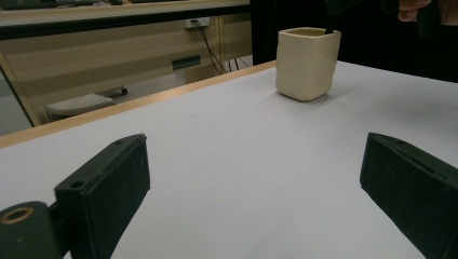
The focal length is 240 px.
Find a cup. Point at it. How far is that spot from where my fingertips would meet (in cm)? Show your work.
Where the fingertips would meet: pixel (249, 144), depth ≈ 11.4 cm
Cup: pixel (307, 48), depth ≈ 35.2 cm
Ahead = object depth − fingertip depth = 35.2 − 11.4 = 23.8 cm
Right of the fingertips ≈ 10.8 cm
Down from the fingertips ≈ -13.0 cm
Distance = √(ahead² + right² + down²) = √(23.8² + 10.8² + (-13.0)²) = 29.2 cm
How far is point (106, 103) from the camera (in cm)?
172.4
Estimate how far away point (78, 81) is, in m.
1.231
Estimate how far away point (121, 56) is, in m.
1.305
